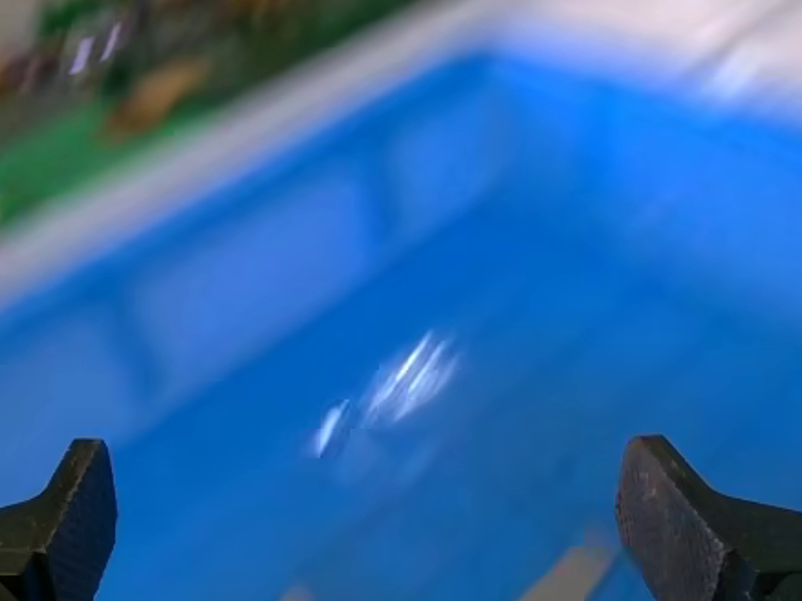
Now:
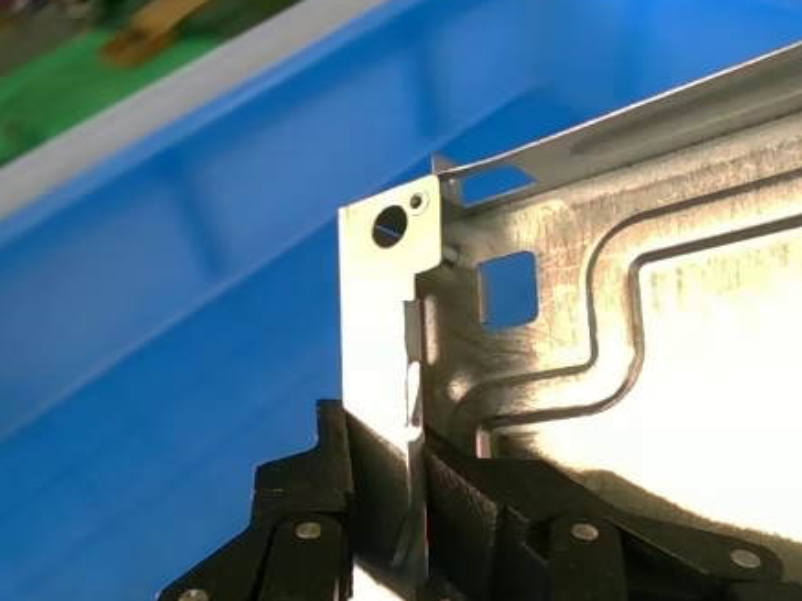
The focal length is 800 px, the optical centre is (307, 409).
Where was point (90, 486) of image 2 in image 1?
out of view
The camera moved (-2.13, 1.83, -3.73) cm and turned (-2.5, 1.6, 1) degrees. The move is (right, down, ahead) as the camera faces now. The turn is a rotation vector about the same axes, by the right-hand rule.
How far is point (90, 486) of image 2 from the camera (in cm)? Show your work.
Same point in image 1: out of view, so can't triangulate
Estimated depth ≈ 33.0 cm
